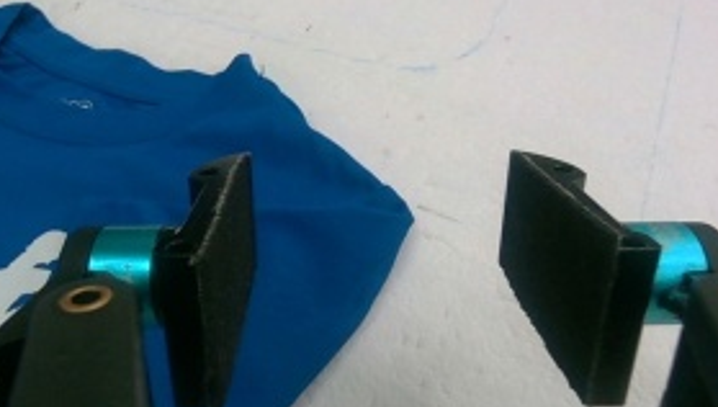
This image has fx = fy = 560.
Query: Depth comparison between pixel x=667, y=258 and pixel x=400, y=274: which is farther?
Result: pixel x=400, y=274
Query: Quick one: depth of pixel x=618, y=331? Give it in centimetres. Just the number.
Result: 8.1
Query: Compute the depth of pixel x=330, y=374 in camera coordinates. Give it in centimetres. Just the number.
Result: 15.2
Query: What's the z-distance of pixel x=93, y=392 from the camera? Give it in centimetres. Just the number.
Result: 5.4
